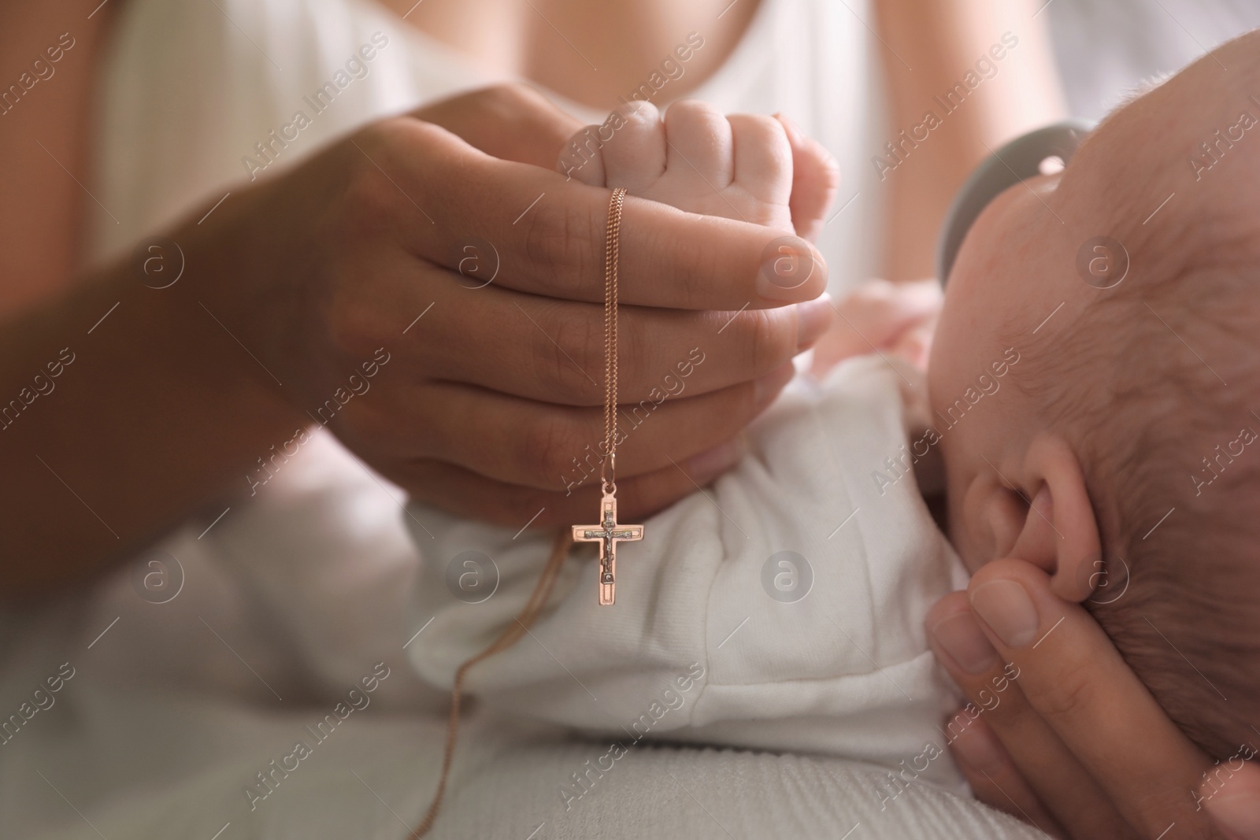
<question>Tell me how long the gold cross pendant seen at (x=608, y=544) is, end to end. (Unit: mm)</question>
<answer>17 millimetres</answer>
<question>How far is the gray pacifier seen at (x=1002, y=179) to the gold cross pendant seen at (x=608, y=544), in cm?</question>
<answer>11.1 centimetres</answer>
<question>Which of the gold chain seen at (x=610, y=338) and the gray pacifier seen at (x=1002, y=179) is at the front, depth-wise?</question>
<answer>the gold chain</answer>
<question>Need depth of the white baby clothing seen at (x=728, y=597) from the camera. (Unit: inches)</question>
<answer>5.0 inches</answer>
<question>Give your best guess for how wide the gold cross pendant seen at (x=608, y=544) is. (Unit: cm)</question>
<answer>1.0 centimetres</answer>
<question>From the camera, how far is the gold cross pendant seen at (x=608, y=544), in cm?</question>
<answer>12.6 centimetres</answer>
